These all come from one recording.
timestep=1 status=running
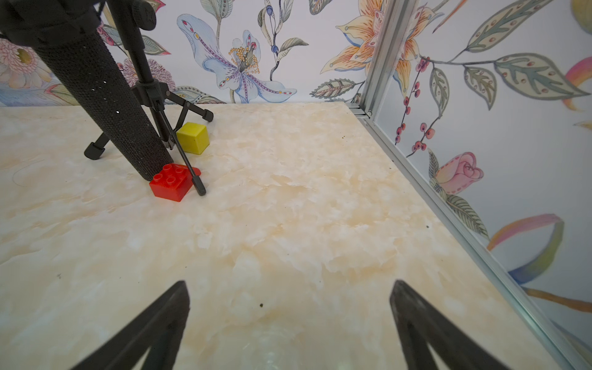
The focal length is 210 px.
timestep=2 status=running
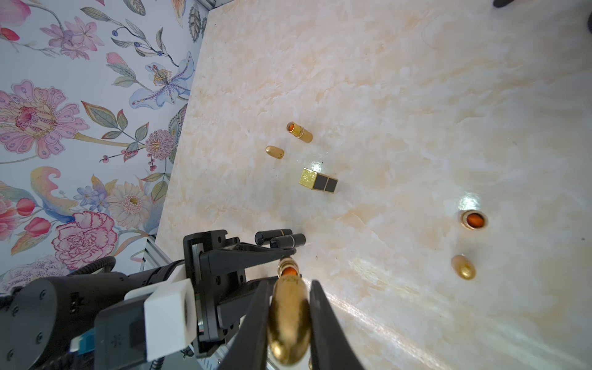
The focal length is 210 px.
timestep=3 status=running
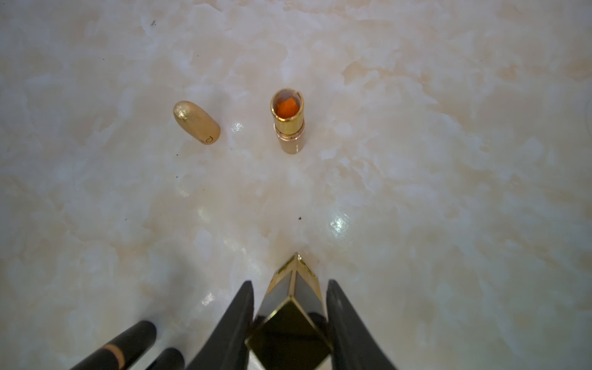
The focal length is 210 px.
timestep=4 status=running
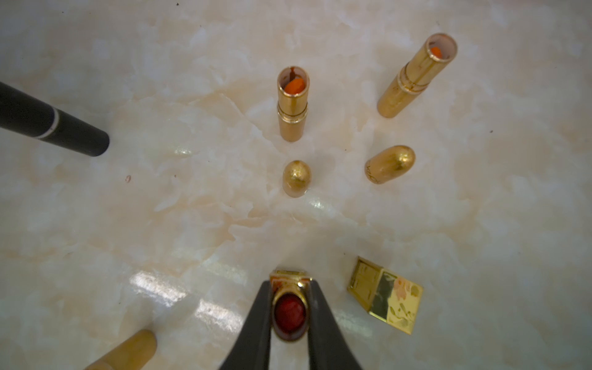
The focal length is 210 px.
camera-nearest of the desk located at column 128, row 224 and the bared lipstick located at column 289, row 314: the bared lipstick
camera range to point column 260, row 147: 15.8cm
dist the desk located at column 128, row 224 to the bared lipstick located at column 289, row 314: 13.5cm
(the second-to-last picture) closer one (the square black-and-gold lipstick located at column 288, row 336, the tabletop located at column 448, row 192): the square black-and-gold lipstick
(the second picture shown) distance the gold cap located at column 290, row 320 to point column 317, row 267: 27.7cm
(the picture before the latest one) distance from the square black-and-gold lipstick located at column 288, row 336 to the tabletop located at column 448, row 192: 14.0cm
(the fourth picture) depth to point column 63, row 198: 15.0cm
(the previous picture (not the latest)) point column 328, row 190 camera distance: 15.1cm
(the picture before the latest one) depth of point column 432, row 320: 13.5cm
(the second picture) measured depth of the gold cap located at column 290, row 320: 7.5cm
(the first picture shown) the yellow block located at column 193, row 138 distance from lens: 28.0cm
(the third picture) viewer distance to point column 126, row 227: 15.7cm
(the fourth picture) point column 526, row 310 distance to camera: 13.8cm
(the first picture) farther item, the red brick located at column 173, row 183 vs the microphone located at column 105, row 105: the red brick
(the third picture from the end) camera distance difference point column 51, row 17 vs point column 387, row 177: 14.5cm
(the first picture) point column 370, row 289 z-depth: 18.2cm
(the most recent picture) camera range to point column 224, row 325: 13.5cm
